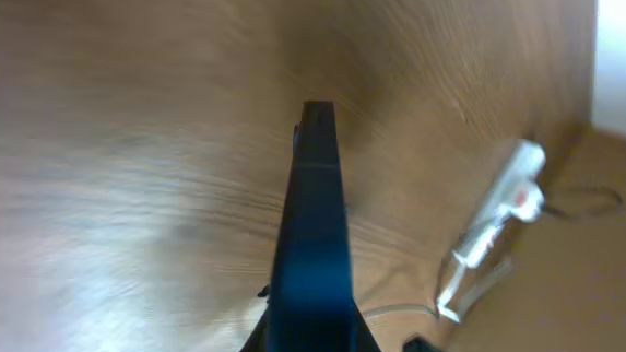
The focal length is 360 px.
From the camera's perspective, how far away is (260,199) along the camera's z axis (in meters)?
0.224

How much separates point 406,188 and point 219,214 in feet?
0.663

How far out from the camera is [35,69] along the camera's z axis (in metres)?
0.125

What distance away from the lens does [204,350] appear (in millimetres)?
255

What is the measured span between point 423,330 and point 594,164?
1.859 feet

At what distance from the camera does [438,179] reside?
15.17 inches

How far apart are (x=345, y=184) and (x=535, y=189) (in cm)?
36.1

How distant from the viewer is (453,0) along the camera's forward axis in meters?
0.263

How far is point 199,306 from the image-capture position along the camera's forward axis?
231 mm

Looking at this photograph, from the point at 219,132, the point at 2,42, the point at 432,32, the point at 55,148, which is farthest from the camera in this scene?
the point at 432,32

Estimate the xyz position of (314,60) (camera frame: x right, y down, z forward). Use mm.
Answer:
(1, -66, 203)

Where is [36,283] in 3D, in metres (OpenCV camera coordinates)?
(-0.123, 0.048, 0.158)

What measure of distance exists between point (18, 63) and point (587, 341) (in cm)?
97.1

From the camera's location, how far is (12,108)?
126 millimetres

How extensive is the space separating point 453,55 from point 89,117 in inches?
10.60

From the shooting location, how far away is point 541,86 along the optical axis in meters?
0.466

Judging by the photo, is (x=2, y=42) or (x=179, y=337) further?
(x=179, y=337)

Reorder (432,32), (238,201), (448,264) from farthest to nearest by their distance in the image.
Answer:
(448,264) > (432,32) > (238,201)

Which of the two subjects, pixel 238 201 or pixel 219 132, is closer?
pixel 219 132

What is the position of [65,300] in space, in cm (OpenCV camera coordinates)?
(-11.9, 5.9, 17.0)

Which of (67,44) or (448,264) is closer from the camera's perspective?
(67,44)

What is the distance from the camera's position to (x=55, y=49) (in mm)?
126

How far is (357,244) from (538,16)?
30.4 cm
